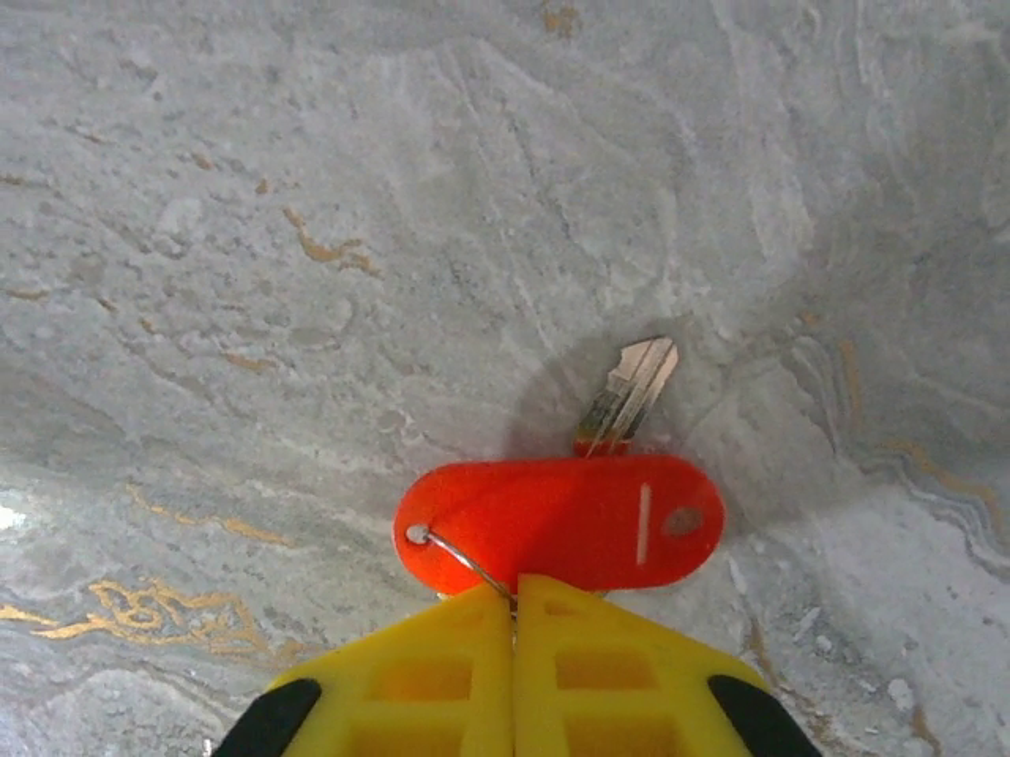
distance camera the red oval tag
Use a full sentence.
From the lens, the red oval tag is about 9.0 centimeters away.

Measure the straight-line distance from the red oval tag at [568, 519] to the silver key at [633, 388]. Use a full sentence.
The direct distance between the red oval tag and the silver key works out to 2.2 centimeters.

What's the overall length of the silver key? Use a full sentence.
Along its longest axis, the silver key measures 2.0 centimeters.

